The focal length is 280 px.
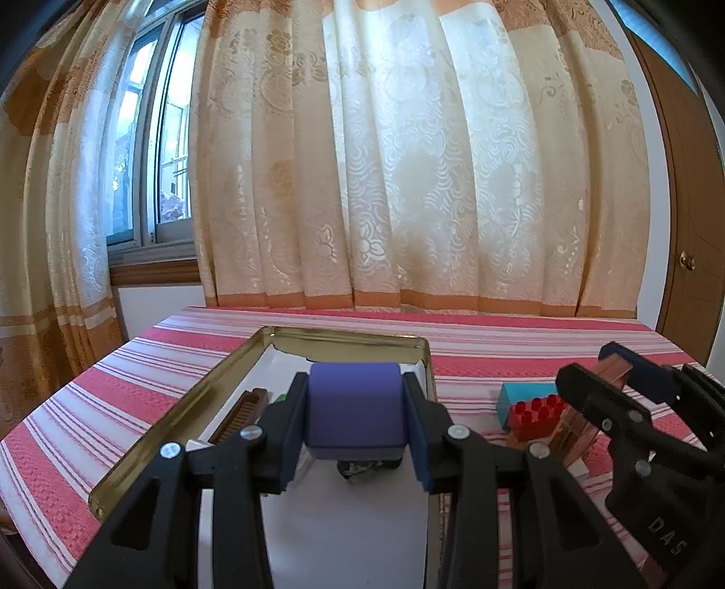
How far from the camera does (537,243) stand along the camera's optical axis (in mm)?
441

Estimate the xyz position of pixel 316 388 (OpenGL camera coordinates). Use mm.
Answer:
(-15, -31, -106)

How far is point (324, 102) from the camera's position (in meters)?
0.39

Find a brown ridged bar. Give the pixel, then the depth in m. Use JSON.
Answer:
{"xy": [238, 415], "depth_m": 0.216}

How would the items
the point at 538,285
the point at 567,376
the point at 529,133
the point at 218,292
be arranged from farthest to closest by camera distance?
the point at 218,292 > the point at 538,285 > the point at 529,133 > the point at 567,376

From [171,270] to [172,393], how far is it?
1.560 ft

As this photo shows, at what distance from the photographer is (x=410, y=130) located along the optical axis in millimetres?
421

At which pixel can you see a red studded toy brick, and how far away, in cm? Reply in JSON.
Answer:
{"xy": [537, 417], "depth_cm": 17.2}

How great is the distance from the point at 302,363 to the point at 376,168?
1.107ft

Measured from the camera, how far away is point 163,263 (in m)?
0.60

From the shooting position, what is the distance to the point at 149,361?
328 millimetres

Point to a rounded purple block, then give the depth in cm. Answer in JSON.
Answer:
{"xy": [355, 410], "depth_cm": 9.9}

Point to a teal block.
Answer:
[524,397]

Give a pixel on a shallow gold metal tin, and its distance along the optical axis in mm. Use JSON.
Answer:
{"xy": [181, 408], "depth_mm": 182}

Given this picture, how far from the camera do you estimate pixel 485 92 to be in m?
0.35

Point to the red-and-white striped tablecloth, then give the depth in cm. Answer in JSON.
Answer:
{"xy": [521, 345], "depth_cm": 37.9}

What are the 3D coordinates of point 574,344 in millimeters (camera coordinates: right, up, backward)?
(378, -59, -365)

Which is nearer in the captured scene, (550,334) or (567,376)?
(567,376)

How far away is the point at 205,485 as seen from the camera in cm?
6.2

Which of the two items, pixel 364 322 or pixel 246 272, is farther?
pixel 246 272

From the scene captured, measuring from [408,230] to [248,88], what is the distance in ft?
1.40

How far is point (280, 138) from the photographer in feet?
1.41

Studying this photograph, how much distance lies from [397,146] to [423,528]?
1.781 feet
